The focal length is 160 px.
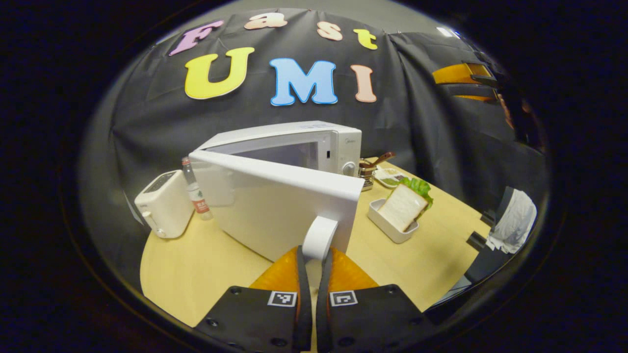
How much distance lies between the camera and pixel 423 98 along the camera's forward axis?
74.7cm

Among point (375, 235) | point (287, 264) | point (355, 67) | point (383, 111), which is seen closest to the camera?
point (287, 264)

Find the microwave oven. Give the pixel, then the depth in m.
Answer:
[314,147], 0.448 m

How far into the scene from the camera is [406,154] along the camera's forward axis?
1.03 meters

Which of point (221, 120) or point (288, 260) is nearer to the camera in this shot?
point (288, 260)

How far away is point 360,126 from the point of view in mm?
882

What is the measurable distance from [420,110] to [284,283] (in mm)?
1216

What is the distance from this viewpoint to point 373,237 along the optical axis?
0.39m

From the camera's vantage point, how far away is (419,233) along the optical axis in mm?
373

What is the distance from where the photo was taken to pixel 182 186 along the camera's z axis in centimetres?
40.9

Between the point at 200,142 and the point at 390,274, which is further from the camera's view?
the point at 200,142

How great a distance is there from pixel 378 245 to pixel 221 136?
58.2 centimetres

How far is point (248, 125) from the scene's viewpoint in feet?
2.08

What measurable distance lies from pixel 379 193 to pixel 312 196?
530mm

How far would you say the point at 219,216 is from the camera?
1.000ft

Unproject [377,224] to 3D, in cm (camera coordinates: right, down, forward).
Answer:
(18.8, 15.4, 42.2)

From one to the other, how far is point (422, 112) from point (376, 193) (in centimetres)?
79.7

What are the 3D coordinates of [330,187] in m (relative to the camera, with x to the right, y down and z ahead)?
(0.013, 0.007, 0.127)
